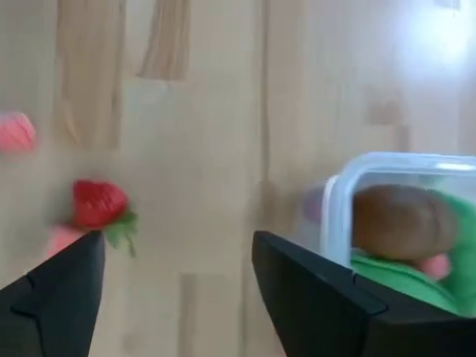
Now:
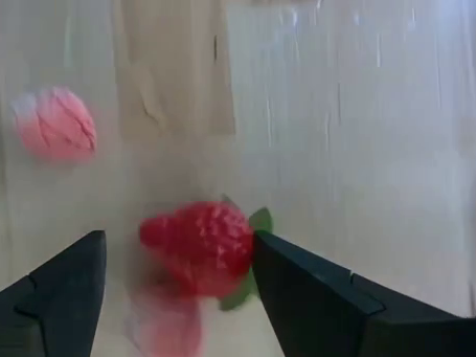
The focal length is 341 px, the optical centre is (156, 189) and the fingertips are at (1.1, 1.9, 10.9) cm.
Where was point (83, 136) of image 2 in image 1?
[28, 140]
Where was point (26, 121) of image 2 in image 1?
out of view
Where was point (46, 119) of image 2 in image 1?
[7, 129]
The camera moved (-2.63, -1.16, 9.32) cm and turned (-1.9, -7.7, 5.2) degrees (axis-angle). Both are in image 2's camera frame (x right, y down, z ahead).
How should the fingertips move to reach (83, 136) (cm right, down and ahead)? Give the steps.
In image 1: (28, 140)
Lens distortion: small
With the camera's turn undone = (28, 140) rotated by (1.9, 7.7, -5.2) degrees = (73, 140)
Disparity in x = 73 - 83 = -10 px
Pixels from centre = 73 - 156 = -83 px
Depth = (focal length * move right - pixels from centre * move ahead) / disparity = (341 * (-2.63) - (-83) * 9.32) / (-10) = (-896.83 - (-773.56)) / (-10) = -123.27 / (-10) = 12.3 cm
Right of the camera = (x - centre x) * depth / focal length = (83 - 156) * 12.3 / 341 = -2.6 cm
Down from the camera = (y - centre y) * depth / focal length = (136 - 189) * 12.3 / 341 = -1.9 cm
From the fingertips = (right, down, depth) - fingertips = (-2.6, -1.9, 12.3) - (1.1, 1.9, 10.9) = (-3.7, -3.8, 1.4) cm
Is that point where the fingertips would close? no
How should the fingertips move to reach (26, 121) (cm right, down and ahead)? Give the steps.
In image 1: out of view, so can't triangulate
Depth: about 11.0 cm
Right of the camera = (x - centre x) * depth / focal length = (26 - 156) * 11.0 / 341 = -4.2 cm
Down from the camera = (y - centre y) * depth / focal length = (121 - 189) * 11.0 / 341 = -2.2 cm
From the fingertips = (right, down, depth) - fingertips = (-4.2, -2.2, 11.0) - (1.1, 1.9, 10.9) = (-5.3, -4.1, 0.1) cm
Is that point where the fingertips would close? no
